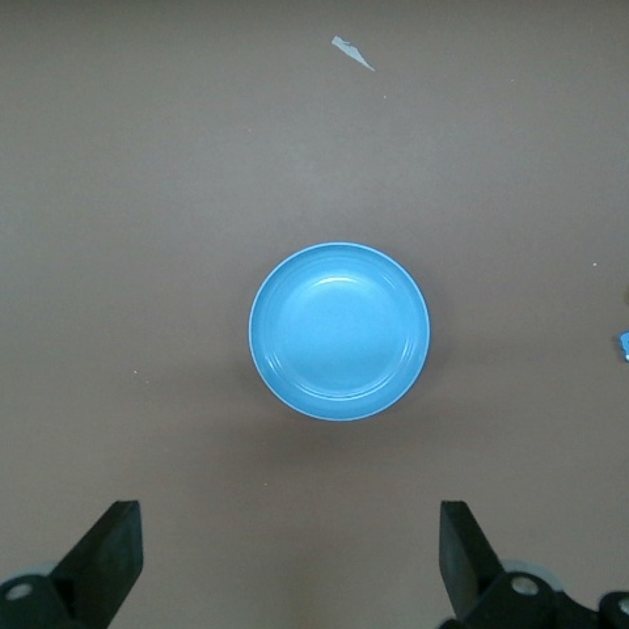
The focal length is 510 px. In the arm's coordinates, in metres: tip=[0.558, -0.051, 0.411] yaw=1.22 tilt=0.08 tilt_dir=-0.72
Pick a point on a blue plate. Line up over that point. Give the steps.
Blue plate: at (338, 315)
Where the gripper would land: (325, 317)
Offset right in the image: about 0.015 m
Offset up in the image: about 0.002 m
Image right, in the arm's axes = (cos(yaw), sin(yaw)) = (cos(1.22), sin(1.22)) = (0.344, 0.939)
Image up, in the arm's axes = (-sin(yaw), cos(yaw)) = (-0.939, 0.344)
Move = offset right * image right + offset up * image up = 0.015 * (0.344, 0.939) + 0.002 * (-0.939, 0.344) = (0.003, 0.015) m
Goal = tip + move = (0.558, -0.051) + (0.003, 0.015) = (0.561, -0.036) m
Length of the move = sqrt(0.003^2 + 0.015^2) = 0.015 m
Lined up already (within 0.02 m)? 0.015 < 0.02, so yes
